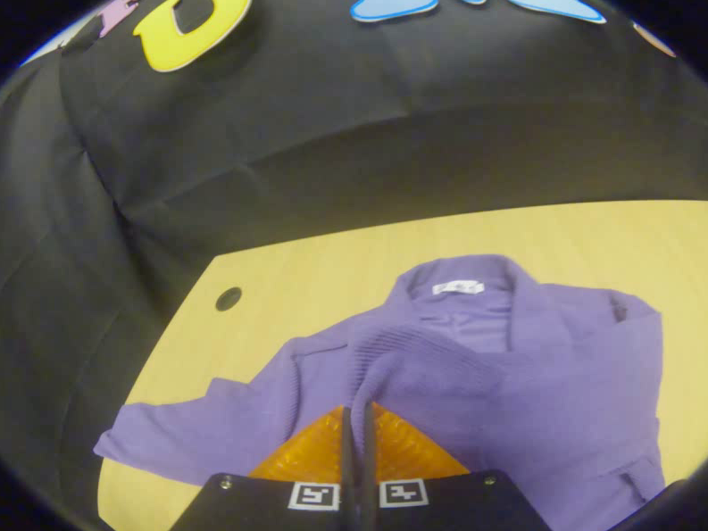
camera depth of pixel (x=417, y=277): 317 millimeters
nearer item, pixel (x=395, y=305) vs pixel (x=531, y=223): pixel (x=395, y=305)
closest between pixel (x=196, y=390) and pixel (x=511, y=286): pixel (x=511, y=286)
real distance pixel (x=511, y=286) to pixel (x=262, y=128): 423 millimeters
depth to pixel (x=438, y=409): 173 millimeters
